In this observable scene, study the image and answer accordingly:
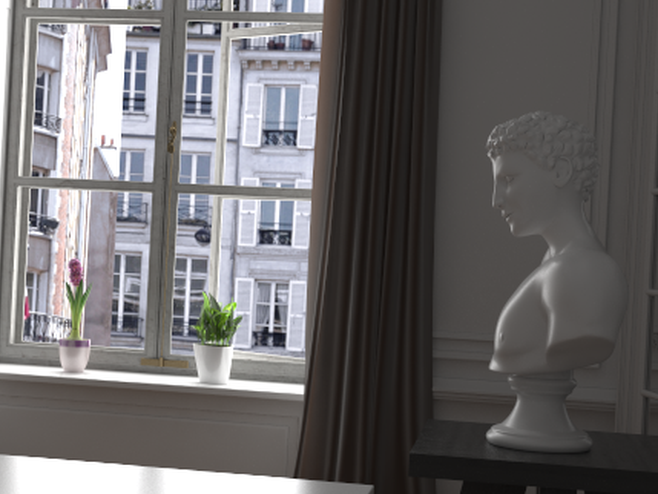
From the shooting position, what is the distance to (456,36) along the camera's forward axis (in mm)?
4917

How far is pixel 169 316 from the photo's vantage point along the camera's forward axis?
5.73 meters

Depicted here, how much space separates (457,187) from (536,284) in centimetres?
135

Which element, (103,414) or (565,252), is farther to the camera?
(103,414)

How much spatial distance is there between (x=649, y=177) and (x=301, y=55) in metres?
4.34

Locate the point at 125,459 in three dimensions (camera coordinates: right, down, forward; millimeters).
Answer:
(-823, 856, 5431)

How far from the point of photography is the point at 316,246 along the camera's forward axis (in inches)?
192

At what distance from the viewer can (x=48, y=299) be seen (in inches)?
339

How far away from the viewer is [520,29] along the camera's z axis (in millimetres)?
4884

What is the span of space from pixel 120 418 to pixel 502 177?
231 centimetres

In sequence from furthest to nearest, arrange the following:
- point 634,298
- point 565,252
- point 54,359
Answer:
point 54,359, point 634,298, point 565,252

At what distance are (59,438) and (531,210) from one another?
2.57m

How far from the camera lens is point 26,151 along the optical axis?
597cm

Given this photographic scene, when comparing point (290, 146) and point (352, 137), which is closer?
point (352, 137)

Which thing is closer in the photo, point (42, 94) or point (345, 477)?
point (345, 477)

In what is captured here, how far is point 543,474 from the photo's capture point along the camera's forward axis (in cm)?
344

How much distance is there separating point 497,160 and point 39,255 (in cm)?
539

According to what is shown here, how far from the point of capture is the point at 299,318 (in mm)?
8580

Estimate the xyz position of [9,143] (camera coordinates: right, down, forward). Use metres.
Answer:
(-1.39, -0.45, 5.83)

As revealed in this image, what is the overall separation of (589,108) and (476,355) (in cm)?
96

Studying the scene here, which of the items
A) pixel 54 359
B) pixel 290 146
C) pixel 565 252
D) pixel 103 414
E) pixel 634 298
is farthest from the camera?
pixel 290 146

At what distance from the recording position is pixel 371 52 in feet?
15.9

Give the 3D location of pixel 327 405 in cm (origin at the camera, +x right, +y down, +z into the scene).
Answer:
(-1, 57, 485)
